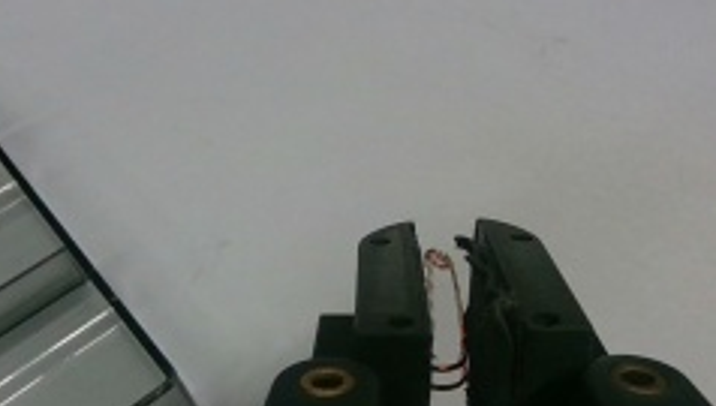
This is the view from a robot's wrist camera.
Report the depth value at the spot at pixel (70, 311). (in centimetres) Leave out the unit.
18.9

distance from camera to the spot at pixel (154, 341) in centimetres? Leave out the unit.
18.6

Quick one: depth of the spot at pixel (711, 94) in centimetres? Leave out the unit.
23.8

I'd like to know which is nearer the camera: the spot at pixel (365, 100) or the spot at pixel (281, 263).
spot at pixel (281, 263)

